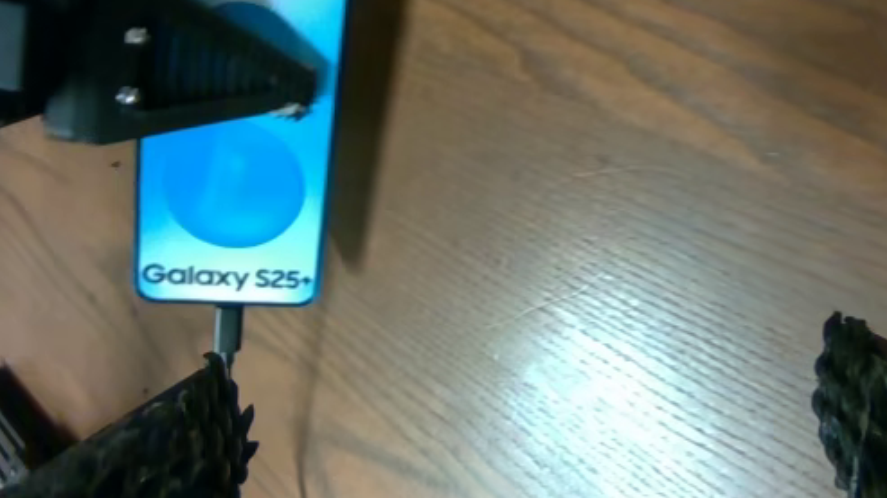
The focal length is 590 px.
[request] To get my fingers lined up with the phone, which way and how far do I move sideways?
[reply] Left: 0.113 metres.
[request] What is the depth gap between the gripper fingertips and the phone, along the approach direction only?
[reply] 0.144 metres.
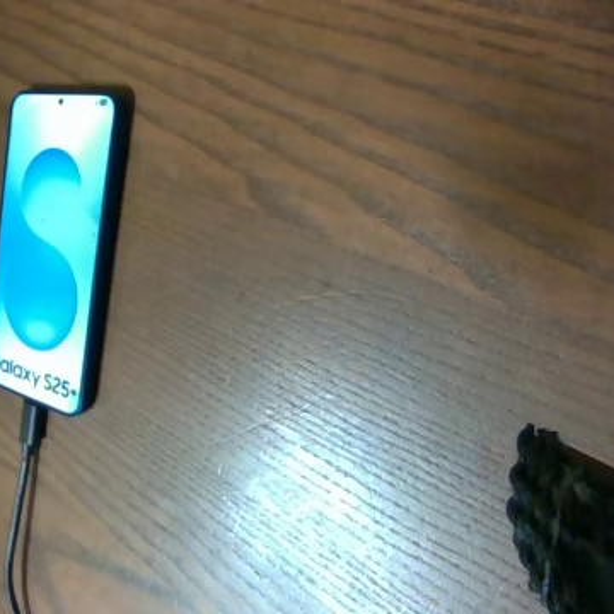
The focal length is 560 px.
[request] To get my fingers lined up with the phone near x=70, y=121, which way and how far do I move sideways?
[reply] Left: 0.075 metres.
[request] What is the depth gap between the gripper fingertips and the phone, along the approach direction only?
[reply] 0.202 metres.
